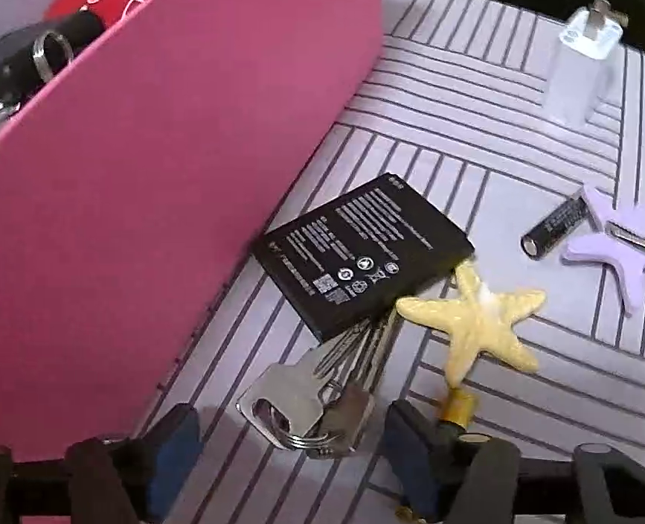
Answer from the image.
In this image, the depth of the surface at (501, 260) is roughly 20.0 centimetres.
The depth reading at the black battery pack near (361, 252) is 19.4 centimetres.
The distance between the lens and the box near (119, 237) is 13.2 centimetres.
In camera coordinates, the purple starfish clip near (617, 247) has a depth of 19.3 centimetres.
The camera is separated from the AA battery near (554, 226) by 20.1 centimetres.
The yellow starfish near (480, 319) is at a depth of 17.9 centimetres.
